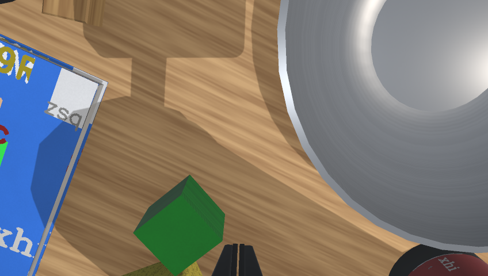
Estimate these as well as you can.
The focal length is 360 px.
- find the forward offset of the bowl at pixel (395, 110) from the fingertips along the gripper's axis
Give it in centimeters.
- Roughly 6.0 cm.
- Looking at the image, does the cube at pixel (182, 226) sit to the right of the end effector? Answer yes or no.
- No.
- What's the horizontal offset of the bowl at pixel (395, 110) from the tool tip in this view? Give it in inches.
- Just about 3.3 in to the right.
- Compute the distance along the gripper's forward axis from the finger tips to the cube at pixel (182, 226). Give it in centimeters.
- Estimated 3.3 cm.
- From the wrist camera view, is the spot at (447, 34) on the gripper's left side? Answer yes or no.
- No.
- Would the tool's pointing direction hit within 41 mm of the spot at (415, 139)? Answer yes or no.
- No.
